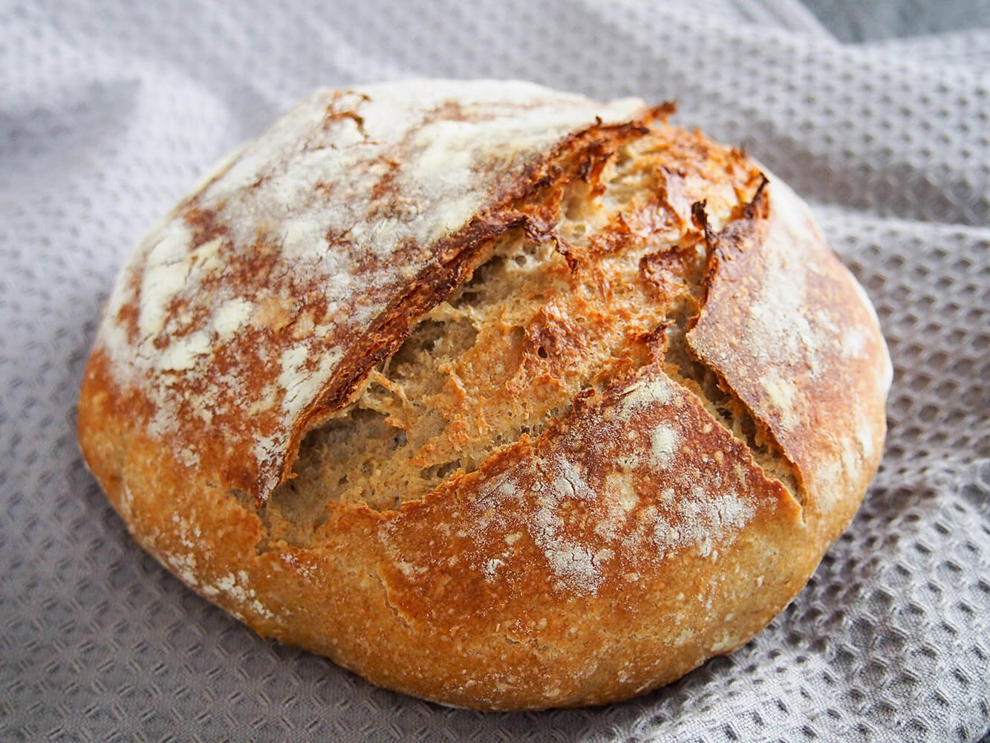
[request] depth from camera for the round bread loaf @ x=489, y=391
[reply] 0.353 meters
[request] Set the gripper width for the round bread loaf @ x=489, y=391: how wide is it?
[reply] 0.210 meters
